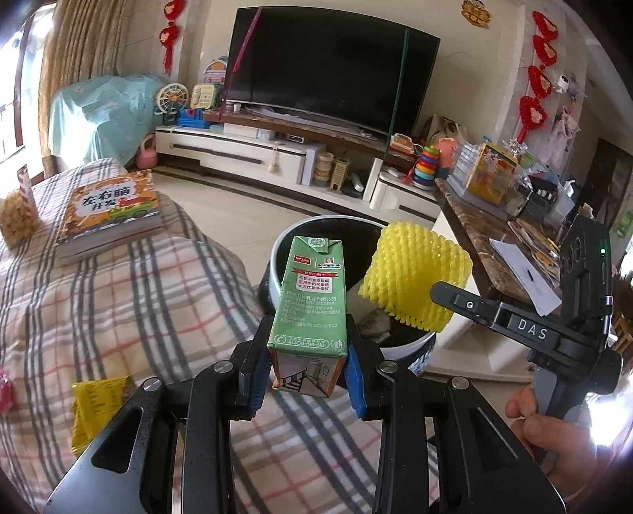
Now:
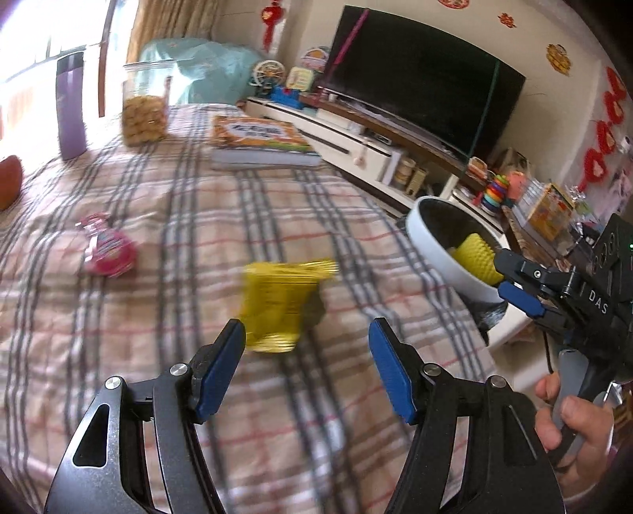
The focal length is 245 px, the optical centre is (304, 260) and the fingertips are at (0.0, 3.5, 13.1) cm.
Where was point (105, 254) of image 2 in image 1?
out of view
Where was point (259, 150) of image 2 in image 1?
[95, 232]
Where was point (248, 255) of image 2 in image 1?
[77, 381]
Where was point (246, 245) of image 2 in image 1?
[75, 369]
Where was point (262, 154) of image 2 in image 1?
[99, 235]
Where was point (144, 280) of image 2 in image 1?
[24, 413]
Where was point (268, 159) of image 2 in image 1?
[105, 239]
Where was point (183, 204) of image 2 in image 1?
[35, 325]
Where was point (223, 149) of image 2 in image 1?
[62, 243]
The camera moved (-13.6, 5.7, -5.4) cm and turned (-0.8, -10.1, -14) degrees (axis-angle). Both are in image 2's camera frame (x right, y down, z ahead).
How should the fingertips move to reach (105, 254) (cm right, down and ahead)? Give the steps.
Match in image 1: out of view, so can't triangulate
Depth ≈ 14.0 cm
Right of the camera ≈ -15.2 cm
Down from the camera ≈ -0.4 cm
Offset = (right, down, depth) − fingertips = (-15.2, -0.4, 14.0) − (0.0, 3.5, 13.1) = (-15.2, -3.9, 0.9) cm
If I closed now, would that point be between the fingertips? no
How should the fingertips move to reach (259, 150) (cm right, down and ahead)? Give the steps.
Match in image 1: (95, 232)
Lens distortion: too large to triangulate
Depth ≈ 30.5 cm
Right of the camera ≈ -6.2 cm
Down from the camera ≈ -14.9 cm
Offset = (right, down, depth) − fingertips = (-6.2, -14.9, 30.5) − (0.0, 3.5, 13.1) = (-6.2, -18.4, 17.4) cm
If I closed now, would that point be between the fingertips? no
